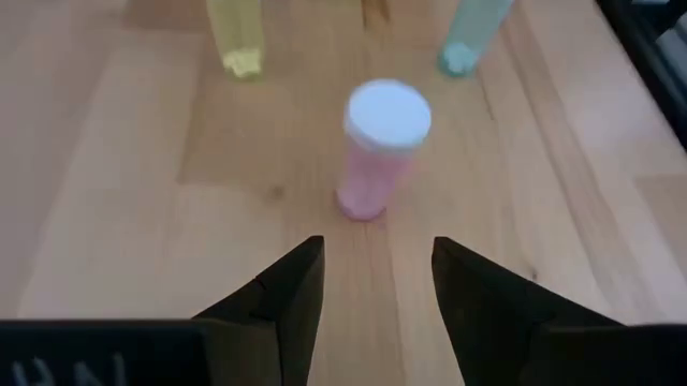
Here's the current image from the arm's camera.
If a gradient fades the image to black at its top edge, which of the white round cap @ (390, 113) or the small pale bottle @ (466, 46) would be dimmed more?
A. the small pale bottle
B. the white round cap
A. the small pale bottle

Is the strip of image to the left of the small pale bottle @ (466, 46) wider than the strip to its right?
A. no
B. yes
B. yes

Is the small pale bottle @ (466, 46) closest to the left or right edge of the photo?
A. left
B. right
B. right

